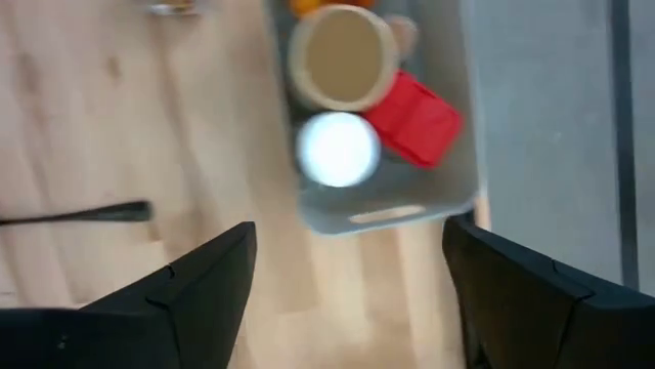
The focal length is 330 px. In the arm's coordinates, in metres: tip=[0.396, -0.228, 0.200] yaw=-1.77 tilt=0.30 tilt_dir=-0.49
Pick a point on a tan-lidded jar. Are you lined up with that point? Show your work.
Tan-lidded jar: at (344, 60)
Going straight down, the gripper lands at: (318, 188)
Offset right in the picture ≈ 0.008 m
Offset up in the picture ≈ 0.083 m
Picture right, in the arm's axes = (cos(yaw), sin(yaw)) = (cos(-1.77), sin(-1.77)) = (-0.198, -0.980)
Picture up, in the arm's axes = (-sin(yaw), cos(yaw)) = (0.980, -0.198)
Move = offset right × picture right + offset up × picture up = 0.008 × (-0.198, -0.980) + 0.083 × (0.980, -0.198) = (0.080, -0.024) m
Target = tip + move = (0.396, -0.228) + (0.080, -0.024) = (0.476, -0.252) m
Distance to move = √(0.080² + (-0.024)²) = 0.084 m
Lined up (within 0.02 m)? 0.084 ≥ 0.02, so no
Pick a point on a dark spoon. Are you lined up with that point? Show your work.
Dark spoon: at (130, 211)
Going straight down, the gripper lands at: (318, 188)
Offset right in the picture ≈ -0.167 m
Offset up in the picture ≈ -0.021 m
Picture right, in the arm's axes = (cos(yaw), sin(yaw)) = (cos(-1.77), sin(-1.77)) = (-0.198, -0.980)
Picture up, in the arm's axes = (-sin(yaw), cos(yaw)) = (0.980, -0.198)
Move = offset right × picture right + offset up × picture up = -0.167 × (-0.198, -0.980) + (-0.021) × (0.980, -0.198) = (0.012, 0.168) m
Target = tip + move = (0.396, -0.228) + (0.012, 0.168) = (0.408, -0.060) m
Distance to move = √(0.012² + 0.168²) = 0.168 m
Lined up (within 0.02 m)? 0.168 ≥ 0.02, so no
